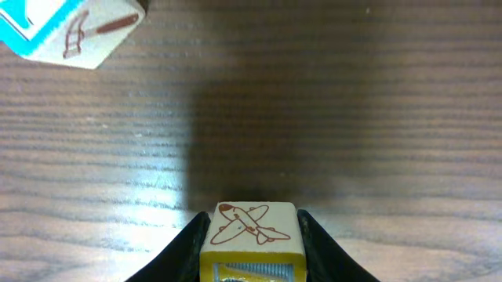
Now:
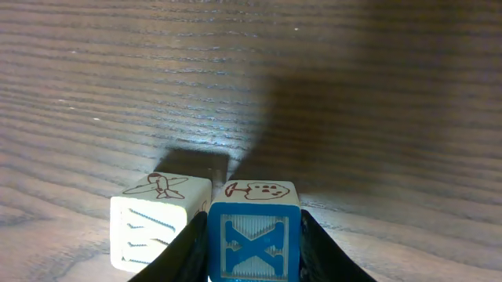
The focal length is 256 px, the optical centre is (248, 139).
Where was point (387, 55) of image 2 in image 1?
[460, 30]
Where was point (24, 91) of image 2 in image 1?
[37, 113]
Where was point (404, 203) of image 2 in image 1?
[485, 178]
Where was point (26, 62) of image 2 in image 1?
[37, 76]
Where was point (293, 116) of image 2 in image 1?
[370, 104]
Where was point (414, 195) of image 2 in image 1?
[494, 168]
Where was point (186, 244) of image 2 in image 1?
on the gripper
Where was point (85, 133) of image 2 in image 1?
[124, 154]
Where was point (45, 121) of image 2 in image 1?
[69, 146]
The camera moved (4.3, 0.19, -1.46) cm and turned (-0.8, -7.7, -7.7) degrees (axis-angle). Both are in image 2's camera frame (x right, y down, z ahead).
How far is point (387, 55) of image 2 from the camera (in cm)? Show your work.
In image 1: (460, 30)
Lens distortion: small
With the camera's turn undone = (460, 30) rotated by (0.8, 7.7, 7.7) degrees = (543, 46)
Shift in x = 543 - 387 = 156 px
Pixels from centre = 543 - 248 = 295 px
Depth = (focal length * move right - pixels from centre * move ahead) / shift = (256 * 4.3 - 295 * (-1.46)) / 156 = (1100.8 - (-430.7)) / 156 = 1531.5 / 156 = 9.8 cm
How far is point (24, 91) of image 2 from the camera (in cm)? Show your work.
In image 1: (37, 113)
Lens distortion: small
With the camera's turn undone = (37, 113) rotated by (0.8, 7.7, 7.7) degrees = (94, 89)
Shift in x = 94 - 24 = 70 px
Pixels from centre = 94 - 248 = -154 px
Depth = (focal length * move right - pixels from centre * move ahead) / shift = (256 * 4.3 - (-154) * (-1.46)) / 70 = (1100.8 - 224.84) / 70 = 875.96 / 70 = 12.5 cm
